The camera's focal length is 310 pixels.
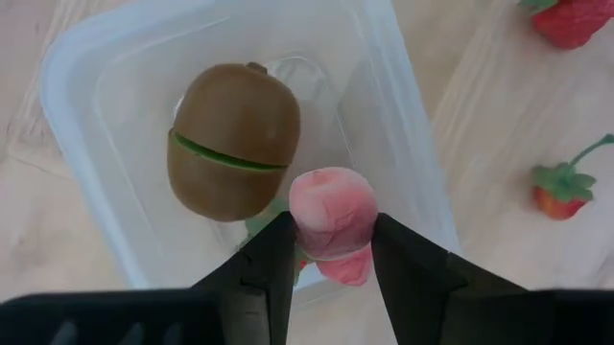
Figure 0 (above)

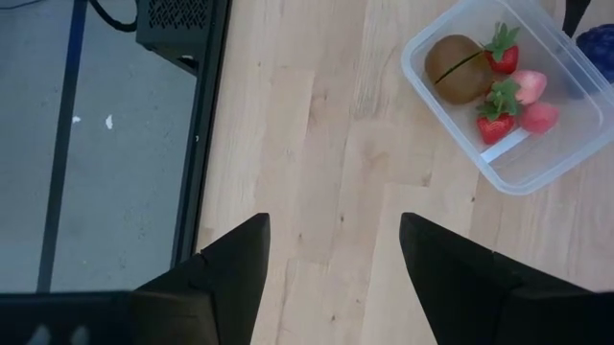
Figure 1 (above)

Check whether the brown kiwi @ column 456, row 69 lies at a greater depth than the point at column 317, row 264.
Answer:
no
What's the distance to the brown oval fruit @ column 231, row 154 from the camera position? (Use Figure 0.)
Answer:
11.4 centimetres, roughly.
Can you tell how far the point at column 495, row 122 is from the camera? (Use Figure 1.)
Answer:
Close to 29.1 centimetres.
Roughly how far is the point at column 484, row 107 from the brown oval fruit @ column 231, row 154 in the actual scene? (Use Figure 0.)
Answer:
roughly 13.6 centimetres
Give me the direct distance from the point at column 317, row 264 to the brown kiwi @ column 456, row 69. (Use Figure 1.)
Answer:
Roughly 24.1 centimetres.
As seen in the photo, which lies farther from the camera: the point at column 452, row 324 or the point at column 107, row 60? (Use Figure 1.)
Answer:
The point at column 107, row 60 is further away.
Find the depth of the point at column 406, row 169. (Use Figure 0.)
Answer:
Roughly 16.8 centimetres.
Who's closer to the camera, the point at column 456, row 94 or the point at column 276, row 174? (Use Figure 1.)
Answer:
It looks like the point at column 456, row 94 is nearer.
